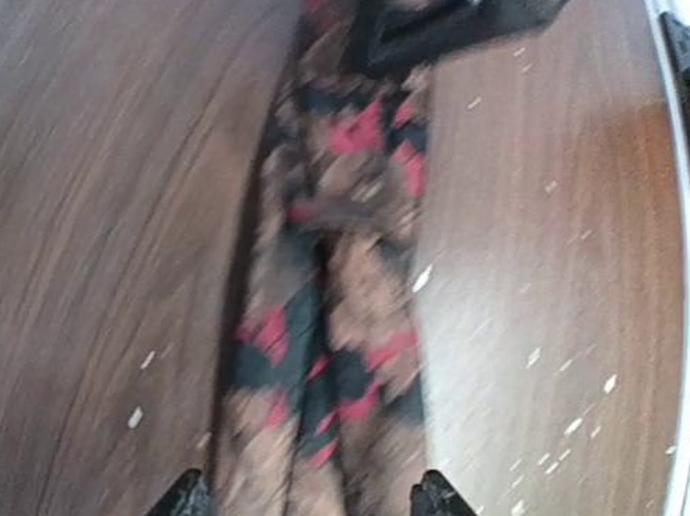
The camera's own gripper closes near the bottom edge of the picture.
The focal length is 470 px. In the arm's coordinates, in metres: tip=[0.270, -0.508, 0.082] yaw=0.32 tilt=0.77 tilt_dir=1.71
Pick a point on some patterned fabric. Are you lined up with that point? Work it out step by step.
Patterned fabric: pixel (321, 446)
Where the gripper would land if lowered vertically: (277, 459)
Offset right in the picture ≈ 0.015 m
Offset up in the picture ≈ 0.005 m
Picture right, in the arm's axes = (cos(yaw), sin(yaw)) = (cos(0.32), sin(0.32)) = (0.949, 0.315)
Picture up, in the arm's axes = (-sin(yaw), cos(yaw)) = (-0.315, 0.949)
Move = offset right × picture right + offset up × picture up = 0.015 × (0.949, 0.315) + 0.005 × (-0.315, 0.949) = (0.013, 0.009) m
Goal = tip + move = (0.270, -0.508) + (0.013, 0.009) = (0.283, -0.499) m
Length of the move = √(0.013² + 0.009²) = 0.016 m
Lined up (within 0.02 m)? 0.016 < 0.02, so yes
